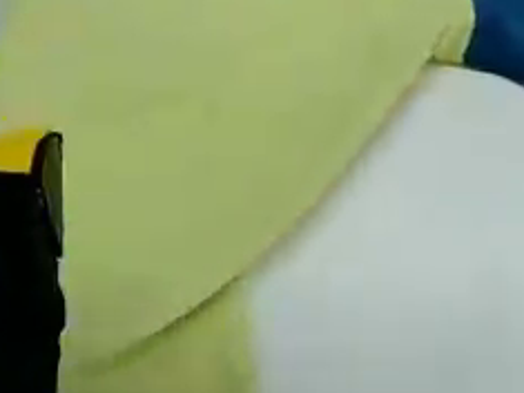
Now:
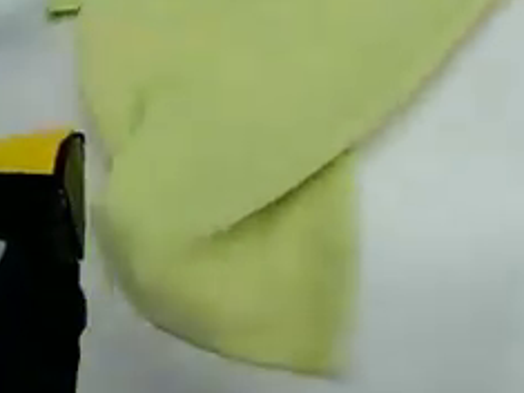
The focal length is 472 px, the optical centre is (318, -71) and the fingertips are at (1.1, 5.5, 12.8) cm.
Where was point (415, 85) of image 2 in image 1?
[314, 204]
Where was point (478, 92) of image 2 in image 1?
[382, 207]
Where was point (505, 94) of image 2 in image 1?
[409, 207]
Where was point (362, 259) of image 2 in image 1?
[262, 380]
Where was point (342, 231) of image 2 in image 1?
[239, 355]
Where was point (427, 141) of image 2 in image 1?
[327, 261]
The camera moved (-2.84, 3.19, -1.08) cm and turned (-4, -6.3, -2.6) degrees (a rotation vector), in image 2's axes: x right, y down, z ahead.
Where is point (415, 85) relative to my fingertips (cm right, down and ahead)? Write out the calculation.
Same point in image 1: (314, 204)
Lens distortion: too large to triangulate
Depth by eye ≈ 18.4 cm
Right of the camera ≈ 4.0 cm
Down from the camera ≈ 6.4 cm
Offset = (right, down, depth) - fingertips = (4.0, 6.4, 18.4) - (1.1, 5.5, 12.8) = (2.9, 0.9, 5.6) cm
Would closing now pinch that exact spot? no
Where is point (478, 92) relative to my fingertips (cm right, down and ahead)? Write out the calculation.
Same point in image 1: (382, 207)
Lens distortion: too large to triangulate
Depth by eye ≈ 17.7 cm
Right of the camera ≈ 6.5 cm
Down from the camera ≈ 6.6 cm
Offset = (right, down, depth) - fingertips = (6.5, 6.6, 17.7) - (1.1, 5.5, 12.8) = (5.4, 1.1, 4.9) cm
Would closing now pinch that exact spot? no
